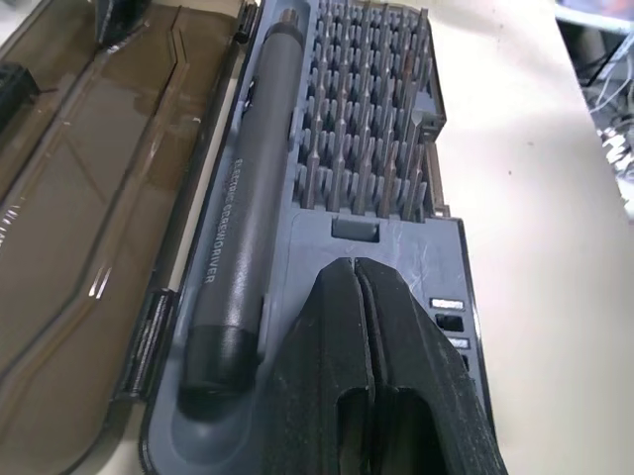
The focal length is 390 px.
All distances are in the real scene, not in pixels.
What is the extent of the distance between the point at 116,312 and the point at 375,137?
0.096 metres

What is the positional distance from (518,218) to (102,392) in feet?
0.486

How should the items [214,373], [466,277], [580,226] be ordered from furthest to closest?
[580,226] → [466,277] → [214,373]

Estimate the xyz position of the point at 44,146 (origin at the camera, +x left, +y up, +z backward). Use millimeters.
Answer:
(93, 32, -132)

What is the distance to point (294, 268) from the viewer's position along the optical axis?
0.340 feet

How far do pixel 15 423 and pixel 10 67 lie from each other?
12.5cm

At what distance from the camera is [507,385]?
0.373ft

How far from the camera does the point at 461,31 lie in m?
0.219

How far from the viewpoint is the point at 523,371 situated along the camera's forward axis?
0.117 meters

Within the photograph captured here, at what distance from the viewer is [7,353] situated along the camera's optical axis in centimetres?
9.4

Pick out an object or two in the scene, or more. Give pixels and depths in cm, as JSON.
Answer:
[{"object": "grey driver", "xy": [248, 218], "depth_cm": 10.2}]

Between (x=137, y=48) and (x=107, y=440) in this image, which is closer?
(x=107, y=440)

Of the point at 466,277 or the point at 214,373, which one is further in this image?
the point at 466,277

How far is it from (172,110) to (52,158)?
0.148 ft

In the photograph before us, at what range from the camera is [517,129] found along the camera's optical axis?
0.588 feet

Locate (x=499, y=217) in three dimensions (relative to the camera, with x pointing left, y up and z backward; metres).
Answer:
(-0.069, 0.008, -0.147)

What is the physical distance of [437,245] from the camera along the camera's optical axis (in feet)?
0.372

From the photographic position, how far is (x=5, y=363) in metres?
0.092
